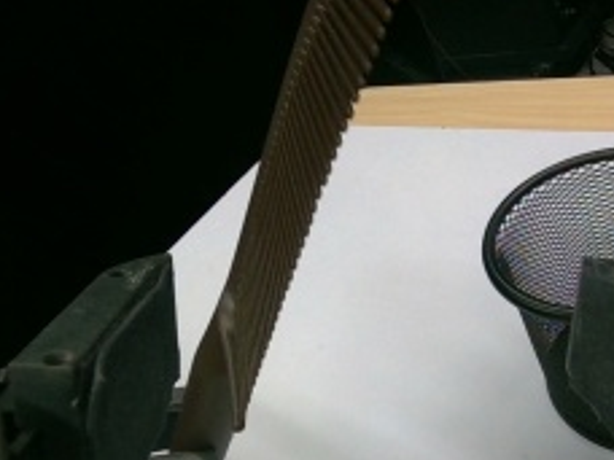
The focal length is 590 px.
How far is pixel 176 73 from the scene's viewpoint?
1.348 metres

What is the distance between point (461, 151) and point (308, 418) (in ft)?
0.804

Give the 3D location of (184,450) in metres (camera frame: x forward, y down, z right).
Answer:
(0.186, 0.071, -0.039)

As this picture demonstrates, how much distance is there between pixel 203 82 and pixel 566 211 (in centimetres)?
125.1

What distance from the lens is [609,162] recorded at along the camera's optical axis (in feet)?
0.775

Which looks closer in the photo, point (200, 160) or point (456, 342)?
point (456, 342)

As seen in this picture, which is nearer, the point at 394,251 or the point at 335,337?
the point at 335,337

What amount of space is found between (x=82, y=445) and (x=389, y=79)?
1.601 m

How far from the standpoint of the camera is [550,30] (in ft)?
5.144

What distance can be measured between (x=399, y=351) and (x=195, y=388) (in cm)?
19.6

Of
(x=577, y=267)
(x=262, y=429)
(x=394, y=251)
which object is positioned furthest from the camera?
(x=394, y=251)

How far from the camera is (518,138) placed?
1.450 ft

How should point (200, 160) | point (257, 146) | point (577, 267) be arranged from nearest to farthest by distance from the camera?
point (577, 267)
point (200, 160)
point (257, 146)

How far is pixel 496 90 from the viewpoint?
545 millimetres

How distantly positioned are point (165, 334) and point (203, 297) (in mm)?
402

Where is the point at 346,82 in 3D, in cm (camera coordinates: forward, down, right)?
(11.0, -2.8, 0.7)

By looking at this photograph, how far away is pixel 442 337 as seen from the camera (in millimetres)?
337

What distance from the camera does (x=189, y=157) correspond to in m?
1.409

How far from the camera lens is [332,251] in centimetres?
44.8

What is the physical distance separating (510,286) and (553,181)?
6.2 centimetres

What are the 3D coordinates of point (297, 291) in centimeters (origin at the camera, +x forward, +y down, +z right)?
(43.2, 4.6, -0.7)

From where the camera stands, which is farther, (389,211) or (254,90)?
(254,90)

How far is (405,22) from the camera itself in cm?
157.7
